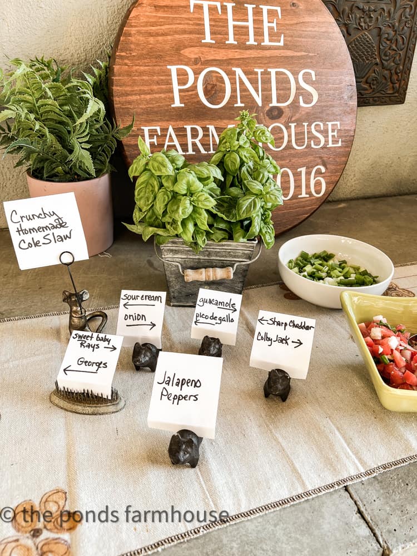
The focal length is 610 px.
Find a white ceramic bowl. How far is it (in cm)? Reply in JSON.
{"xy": [341, 253], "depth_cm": 93.7}
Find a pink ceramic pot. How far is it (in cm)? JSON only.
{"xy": [87, 207], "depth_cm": 93.1}
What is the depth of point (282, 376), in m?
0.70
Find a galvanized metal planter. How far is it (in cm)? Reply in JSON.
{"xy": [205, 268], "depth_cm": 81.3}
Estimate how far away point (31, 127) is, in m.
0.85
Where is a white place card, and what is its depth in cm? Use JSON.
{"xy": [185, 393], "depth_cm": 64.6}
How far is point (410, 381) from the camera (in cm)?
68.5
